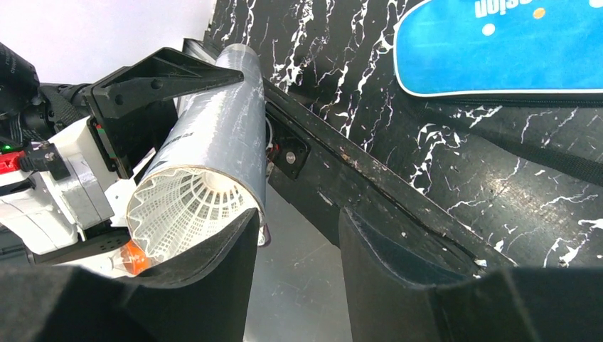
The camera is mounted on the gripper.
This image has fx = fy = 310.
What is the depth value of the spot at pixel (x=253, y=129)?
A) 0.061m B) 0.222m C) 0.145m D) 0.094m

B

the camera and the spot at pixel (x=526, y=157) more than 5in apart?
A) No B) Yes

B

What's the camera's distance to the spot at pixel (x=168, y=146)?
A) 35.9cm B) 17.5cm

B

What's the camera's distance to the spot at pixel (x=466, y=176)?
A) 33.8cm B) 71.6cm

A

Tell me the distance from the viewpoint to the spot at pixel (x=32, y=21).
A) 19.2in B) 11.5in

A

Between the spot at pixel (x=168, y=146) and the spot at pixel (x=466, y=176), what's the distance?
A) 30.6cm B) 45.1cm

A

